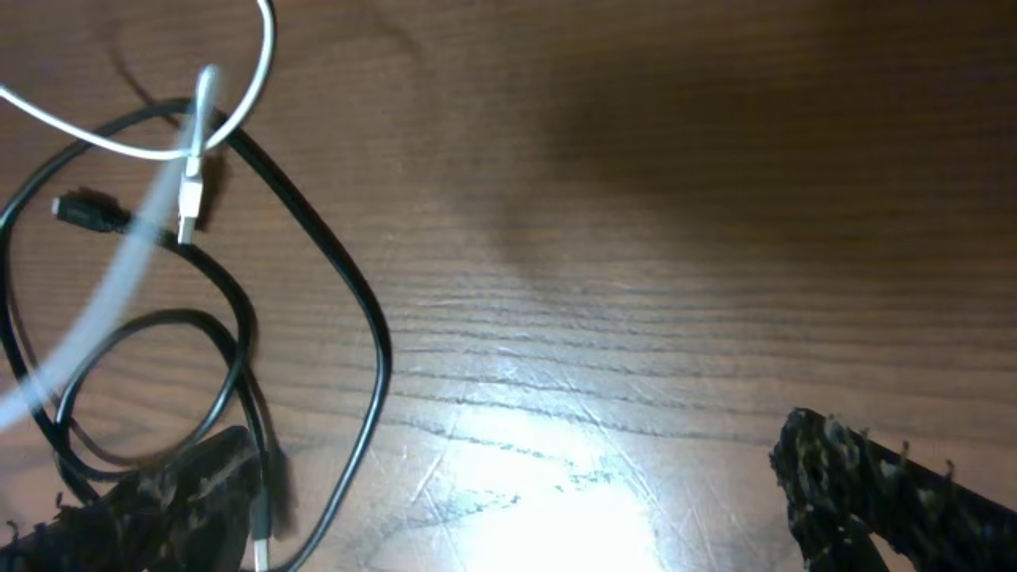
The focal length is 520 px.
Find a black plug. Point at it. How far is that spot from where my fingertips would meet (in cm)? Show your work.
Where the fingertips would meet: at (502, 473), depth ~ 9.5 cm
Black plug: at (89, 208), depth ~ 20.3 cm
Forward = object depth - fingertip depth = 20.3 - 9.5 = 10.8 cm
Right of the fingertips ~ -16.4 cm
Down from the fingertips ~ -6.5 cm
Straight-line distance = sqrt(forward**2 + right**2 + down**2) = sqrt(10.8**2 + (-16.4)**2 + (-6.5)**2) = 20.7 cm
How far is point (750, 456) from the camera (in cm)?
16.0
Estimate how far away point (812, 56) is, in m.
0.145
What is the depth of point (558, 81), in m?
0.161
